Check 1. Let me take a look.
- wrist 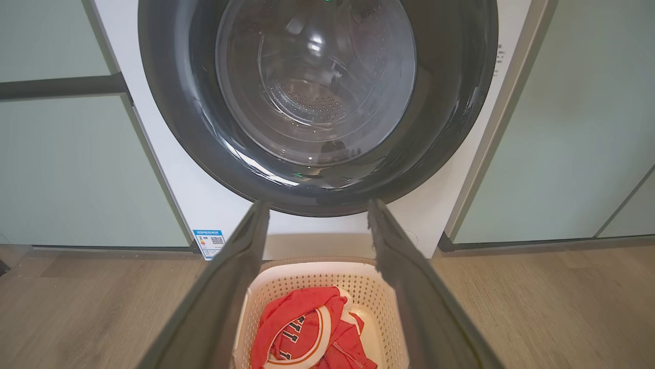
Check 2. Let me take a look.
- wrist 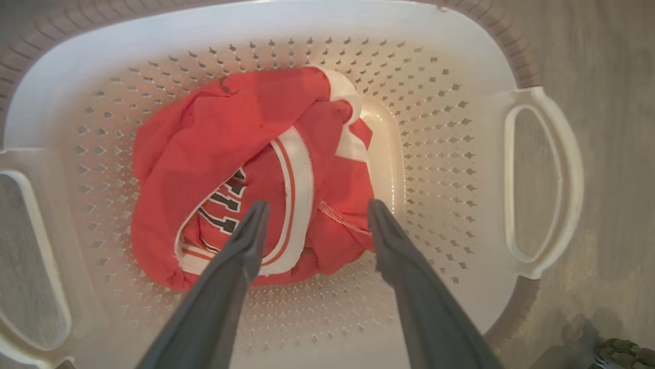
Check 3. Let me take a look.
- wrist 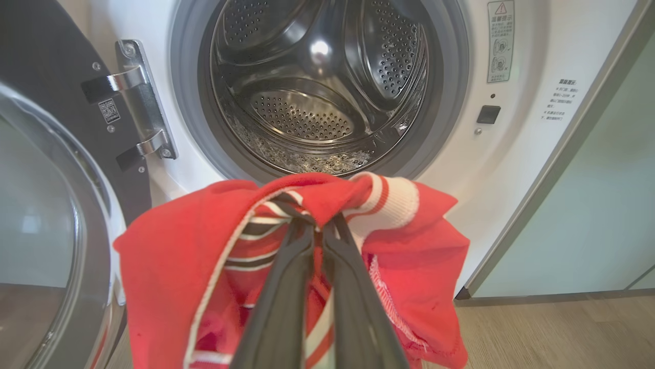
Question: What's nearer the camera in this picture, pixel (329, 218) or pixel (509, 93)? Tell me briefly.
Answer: Pixel (329, 218), I think.

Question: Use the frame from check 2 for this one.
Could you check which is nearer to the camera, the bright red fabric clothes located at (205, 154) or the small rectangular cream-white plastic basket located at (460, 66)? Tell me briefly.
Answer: Pretty sure it's the small rectangular cream-white plastic basket.

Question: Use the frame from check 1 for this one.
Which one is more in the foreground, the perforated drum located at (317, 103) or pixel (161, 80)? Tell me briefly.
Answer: Pixel (161, 80) is closer.

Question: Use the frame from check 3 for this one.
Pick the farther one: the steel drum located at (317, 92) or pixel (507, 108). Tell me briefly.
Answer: The steel drum located at (317, 92) is the more distant one.

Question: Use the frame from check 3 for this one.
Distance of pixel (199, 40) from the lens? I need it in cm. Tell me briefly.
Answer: Close to 25.6 centimeters.

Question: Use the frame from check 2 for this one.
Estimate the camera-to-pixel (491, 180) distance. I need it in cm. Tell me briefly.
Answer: Somewhere near 16.6 centimeters.

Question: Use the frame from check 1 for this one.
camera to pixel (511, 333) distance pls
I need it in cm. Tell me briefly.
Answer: Depth: 53.9 centimeters.

